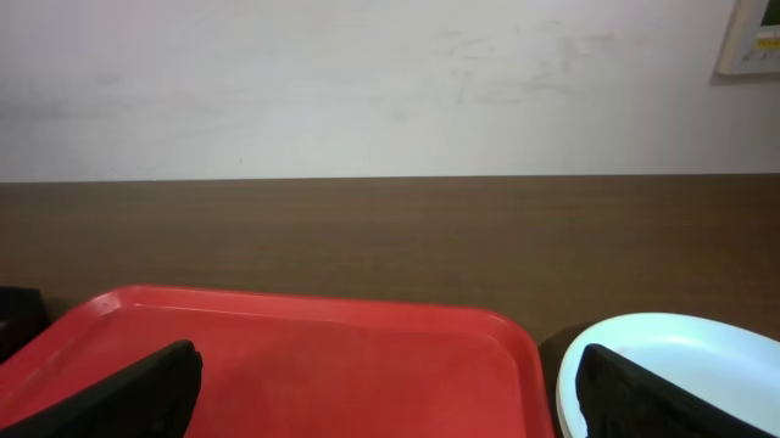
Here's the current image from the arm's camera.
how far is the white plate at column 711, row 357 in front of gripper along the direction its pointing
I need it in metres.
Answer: roughly 0.145 m
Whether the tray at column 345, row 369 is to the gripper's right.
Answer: no
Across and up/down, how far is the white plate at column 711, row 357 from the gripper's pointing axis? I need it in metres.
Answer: 0.233 m to the right; 0.138 m down
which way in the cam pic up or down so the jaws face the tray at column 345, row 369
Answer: down
